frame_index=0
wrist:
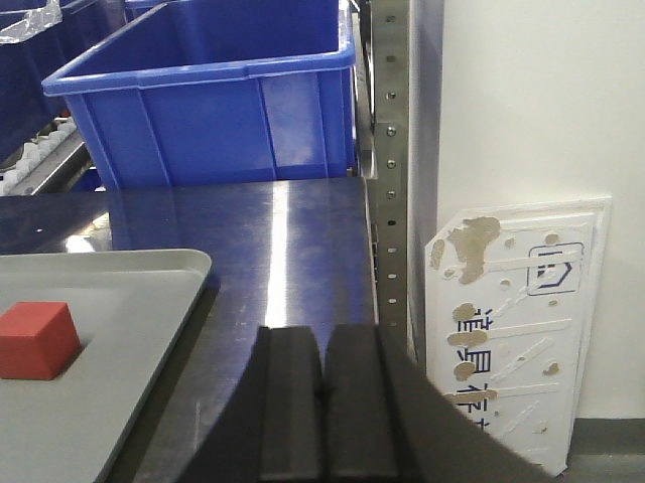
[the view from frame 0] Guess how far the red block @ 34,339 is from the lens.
Seen from the camera, the red block @ 34,339 lies at a depth of 299 mm.

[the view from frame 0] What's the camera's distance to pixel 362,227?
Measured from the camera, pixel 362,227 is 473 mm away.

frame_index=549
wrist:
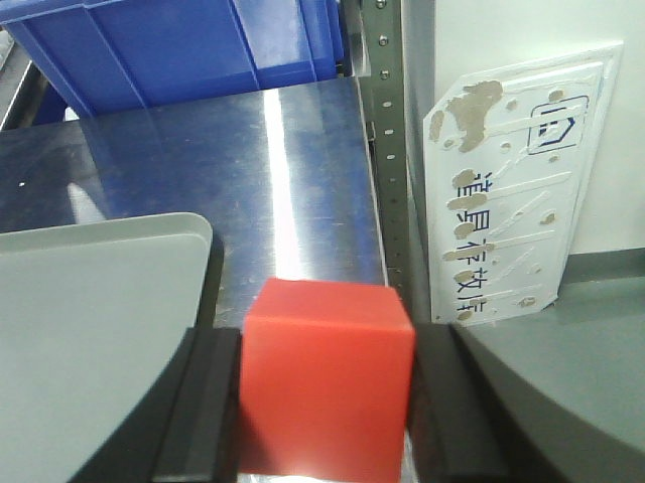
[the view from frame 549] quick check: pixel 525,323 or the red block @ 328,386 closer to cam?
For pixel 525,323 versus the red block @ 328,386, closer to the camera is the red block @ 328,386.

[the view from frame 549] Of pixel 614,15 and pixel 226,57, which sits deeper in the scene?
Comparing pixel 614,15 with pixel 226,57, the object at greater depth is pixel 614,15.

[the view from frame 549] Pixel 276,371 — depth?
The range from the camera to pixel 276,371 is 97 mm.

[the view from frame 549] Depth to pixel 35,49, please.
Looking through the camera, pixel 35,49 is about 509 mm away.

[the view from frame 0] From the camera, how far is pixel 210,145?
The scene depth at pixel 210,145 is 593 mm.

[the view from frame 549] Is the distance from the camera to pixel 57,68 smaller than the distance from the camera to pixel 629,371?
Yes.

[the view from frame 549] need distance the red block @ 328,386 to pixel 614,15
The real-world distance between the red block @ 328,386 and pixel 614,15 is approximately 811 mm.

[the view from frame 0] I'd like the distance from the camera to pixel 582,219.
Relative to the camera, pixel 582,219 sits at a depth of 823 mm.

